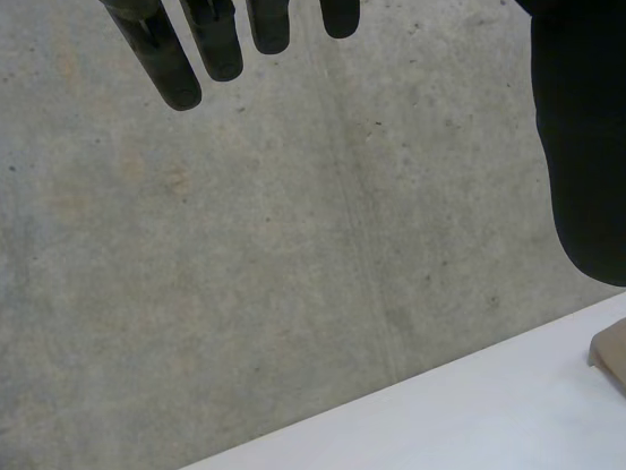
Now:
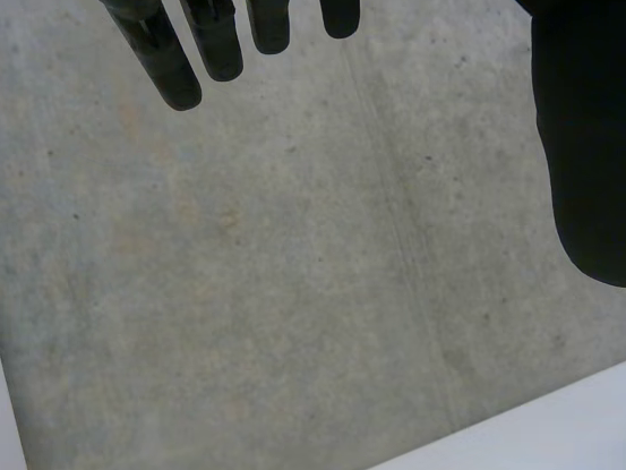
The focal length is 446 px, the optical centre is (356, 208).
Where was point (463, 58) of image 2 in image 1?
[416, 25]
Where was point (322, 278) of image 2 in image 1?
[269, 237]
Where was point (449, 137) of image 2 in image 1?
[400, 104]
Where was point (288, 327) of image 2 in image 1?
[234, 285]
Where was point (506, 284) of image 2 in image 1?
[448, 248]
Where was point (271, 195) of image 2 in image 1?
[219, 154]
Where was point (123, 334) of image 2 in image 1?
[66, 289]
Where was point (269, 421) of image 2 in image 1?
[215, 374]
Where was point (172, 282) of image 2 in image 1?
[116, 238]
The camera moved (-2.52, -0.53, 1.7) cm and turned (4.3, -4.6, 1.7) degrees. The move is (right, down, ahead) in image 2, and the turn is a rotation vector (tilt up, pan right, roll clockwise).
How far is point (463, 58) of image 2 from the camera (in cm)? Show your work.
Same point in image 1: (416, 25)
Lens distortion: small
Without the rotation = (416, 25) rotated by (-4.3, 4.6, -1.7) degrees = (446, 59)
Shift in x = 446 - 463 = -17 px
Pixels from centre = 446 - 356 = 90 px
Depth = (focal length × move right - pixels from centre × move ahead) / shift = (446 × (-2.52) - 90 × 1.7) / (-17) = (-1123.92 - 153) / (-17) = -1276.92 / (-17) = 75.1 cm
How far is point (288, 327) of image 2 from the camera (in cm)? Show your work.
Same point in image 1: (234, 285)
Lens distortion: small
Without the rotation = (234, 285) rotated by (-4.3, 4.6, -1.7) degrees = (273, 321)
Shift in x = 273 - 288 = -15 px
Pixels from centre = 273 - 356 = -83 px
Depth = (focal length × move right - pixels from centre × move ahead) / shift = (446 × (-2.52) - (-83) × 1.7) / (-15) = (-1123.92 - (-141.1)) / (-15) = -982.82 / (-15) = 65.5 cm
